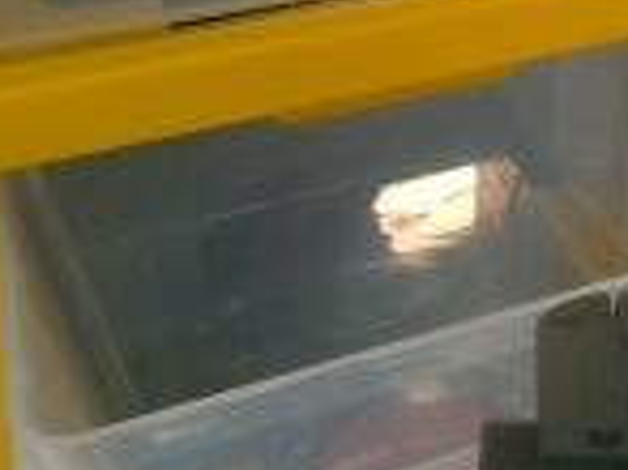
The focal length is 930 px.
**Question:** Who's farther from the camera here, the surface at (262, 416) or the surface at (224, 96)?
**Answer:** the surface at (224, 96)

**Question:** which one is more distant the surface at (331, 425) or the surface at (284, 113)
**Answer:** the surface at (284, 113)

**Question:** What depth would a depth sensor at the camera report for the surface at (574, 343)?
**Answer:** 0.091 m

**Question:** Can you tell how far the surface at (437, 450) is from the camera?
**Answer:** 0.100 m

**Question:** What depth would a depth sensor at the camera report for the surface at (6, 442)?
**Answer:** 0.152 m

